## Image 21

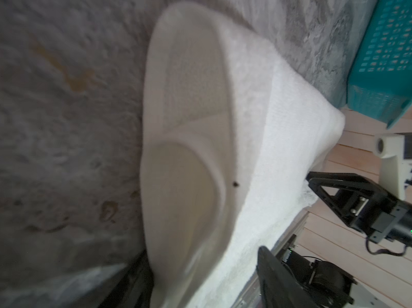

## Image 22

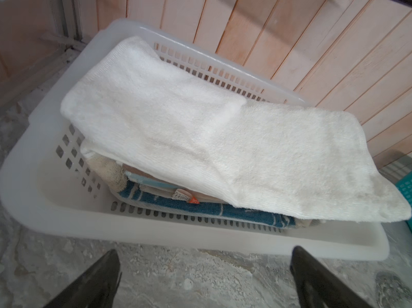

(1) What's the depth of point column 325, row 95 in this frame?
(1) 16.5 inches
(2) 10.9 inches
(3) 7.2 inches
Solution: 1
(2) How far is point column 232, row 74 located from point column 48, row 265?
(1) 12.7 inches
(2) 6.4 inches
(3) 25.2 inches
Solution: 1
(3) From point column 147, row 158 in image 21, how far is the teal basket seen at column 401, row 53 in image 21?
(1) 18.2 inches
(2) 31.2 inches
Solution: 1
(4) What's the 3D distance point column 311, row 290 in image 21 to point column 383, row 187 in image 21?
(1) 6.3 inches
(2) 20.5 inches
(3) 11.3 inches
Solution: 3
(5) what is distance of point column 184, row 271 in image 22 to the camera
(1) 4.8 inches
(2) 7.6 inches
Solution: 2
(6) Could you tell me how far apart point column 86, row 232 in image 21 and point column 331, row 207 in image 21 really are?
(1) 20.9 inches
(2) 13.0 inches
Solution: 2
